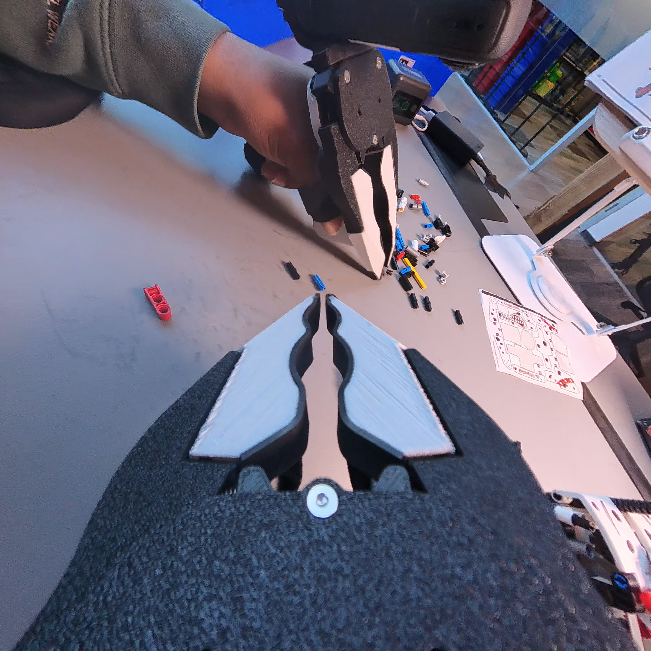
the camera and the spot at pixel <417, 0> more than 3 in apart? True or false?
true
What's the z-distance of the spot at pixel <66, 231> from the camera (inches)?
Depth: 6.7 in.
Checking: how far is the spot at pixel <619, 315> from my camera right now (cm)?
232.6 cm, roughly.
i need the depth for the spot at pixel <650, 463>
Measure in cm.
Its depth is about 31.5 cm.
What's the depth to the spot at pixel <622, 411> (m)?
Looks like 0.341 m.
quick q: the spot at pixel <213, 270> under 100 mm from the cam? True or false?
false
